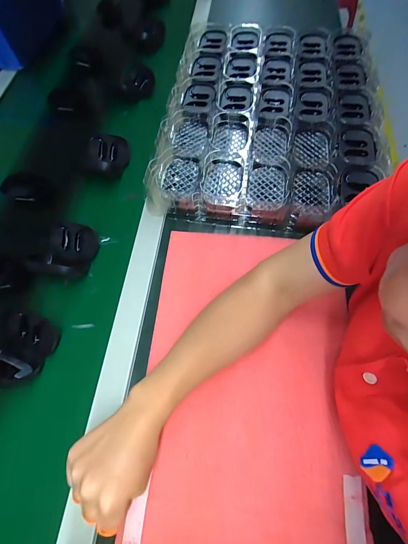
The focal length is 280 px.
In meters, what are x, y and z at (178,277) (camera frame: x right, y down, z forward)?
(-0.039, 0.009, 0.435)

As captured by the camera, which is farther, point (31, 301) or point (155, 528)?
point (31, 301)

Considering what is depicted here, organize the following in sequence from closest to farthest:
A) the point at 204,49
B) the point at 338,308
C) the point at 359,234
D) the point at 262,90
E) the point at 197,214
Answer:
the point at 359,234, the point at 338,308, the point at 197,214, the point at 262,90, the point at 204,49

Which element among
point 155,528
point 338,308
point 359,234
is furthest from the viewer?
point 338,308

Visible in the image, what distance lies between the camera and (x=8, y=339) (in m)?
0.408

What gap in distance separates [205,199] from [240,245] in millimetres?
94

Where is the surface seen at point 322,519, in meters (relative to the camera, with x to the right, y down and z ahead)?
(0.127, 0.267, 0.305)

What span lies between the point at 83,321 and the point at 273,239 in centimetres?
35.3

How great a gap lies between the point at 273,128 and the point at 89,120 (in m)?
0.481

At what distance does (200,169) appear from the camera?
0.491 meters

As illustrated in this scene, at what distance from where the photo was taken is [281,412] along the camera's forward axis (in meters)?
0.351

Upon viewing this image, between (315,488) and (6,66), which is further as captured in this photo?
(6,66)

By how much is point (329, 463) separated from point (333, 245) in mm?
251

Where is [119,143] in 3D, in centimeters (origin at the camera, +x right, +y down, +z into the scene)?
(-16.1, -24.7, 54.1)

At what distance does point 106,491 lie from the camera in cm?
25.4

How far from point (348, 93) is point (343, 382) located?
552 millimetres

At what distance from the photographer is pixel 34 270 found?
0.424 meters

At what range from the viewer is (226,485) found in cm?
32.5

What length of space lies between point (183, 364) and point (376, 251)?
237mm

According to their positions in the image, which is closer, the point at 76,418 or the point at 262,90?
the point at 76,418

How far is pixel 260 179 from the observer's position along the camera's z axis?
48.0 cm

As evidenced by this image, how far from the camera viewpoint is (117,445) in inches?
11.00

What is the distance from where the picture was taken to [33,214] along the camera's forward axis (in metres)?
0.502
